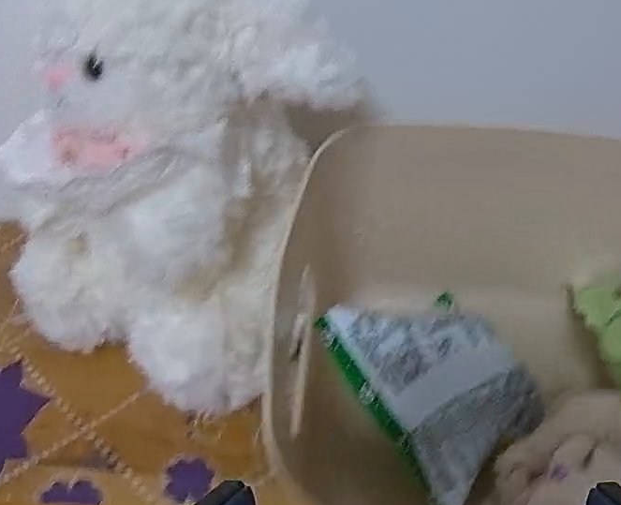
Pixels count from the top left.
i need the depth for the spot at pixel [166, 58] around 27.1 cm
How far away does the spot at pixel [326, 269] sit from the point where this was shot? around 34.5 cm
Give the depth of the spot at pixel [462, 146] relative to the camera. around 33.1 cm
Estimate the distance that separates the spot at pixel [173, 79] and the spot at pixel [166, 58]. around 0.9 cm
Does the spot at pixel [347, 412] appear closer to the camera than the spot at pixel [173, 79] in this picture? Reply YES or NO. NO
